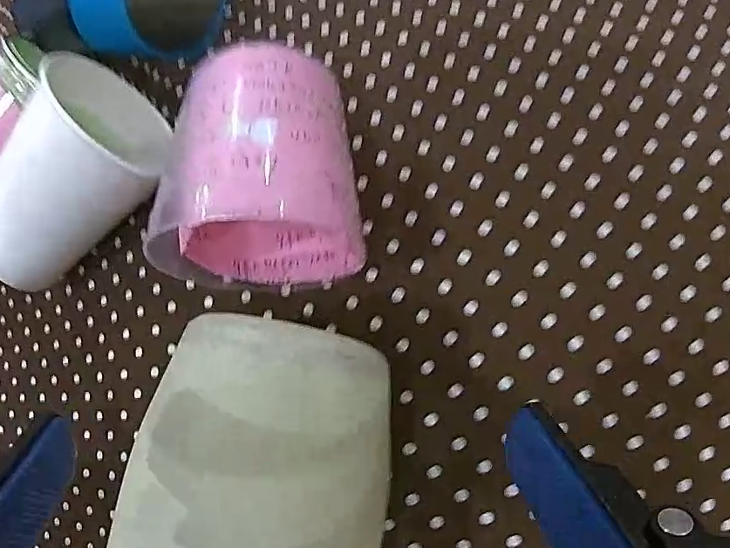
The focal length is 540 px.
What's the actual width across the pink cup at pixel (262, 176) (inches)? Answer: ~2.3in.
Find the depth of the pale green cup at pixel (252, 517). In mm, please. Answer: ~113mm.
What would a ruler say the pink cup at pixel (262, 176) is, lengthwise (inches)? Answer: ~3.3in.
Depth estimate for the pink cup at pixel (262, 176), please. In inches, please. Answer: ~5.7in.
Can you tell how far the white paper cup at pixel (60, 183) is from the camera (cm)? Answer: ~18.8cm.
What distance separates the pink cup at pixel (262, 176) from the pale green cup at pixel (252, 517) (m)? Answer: ~0.087m.
